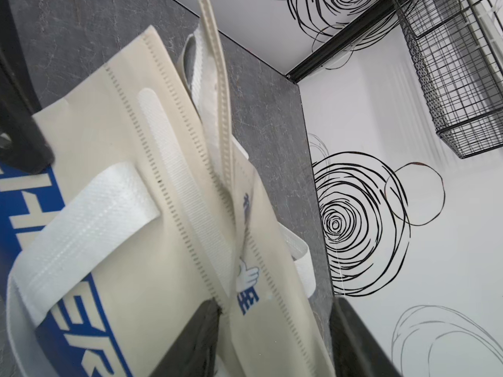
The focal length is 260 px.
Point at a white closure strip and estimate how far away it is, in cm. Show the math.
Location: (175, 162)
Edges: (139, 92), (233, 279)
Span in the image = √((233 - 139)² + (279 - 92)²) = 209 px
Actual span ≈ 8.4 cm
Distance = focal length · actual span / span in the image = 260 · 8.4 / 209 = 10.4 cm
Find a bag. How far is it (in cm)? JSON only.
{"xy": [162, 234], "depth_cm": 11.1}
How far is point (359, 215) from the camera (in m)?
0.61
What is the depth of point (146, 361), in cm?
11.4
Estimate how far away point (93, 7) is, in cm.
37.7
